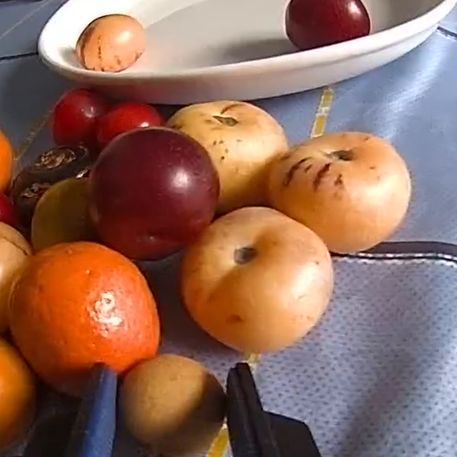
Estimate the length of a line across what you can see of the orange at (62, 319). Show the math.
Real size: about 4.2 cm
Opposite edges: (12, 341), (147, 283)
Apparent size = sqrt((147 - 12)^2 + (341 - 283)^2) = 147 px
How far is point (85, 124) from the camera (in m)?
0.217
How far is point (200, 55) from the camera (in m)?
0.262
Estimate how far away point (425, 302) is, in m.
0.138
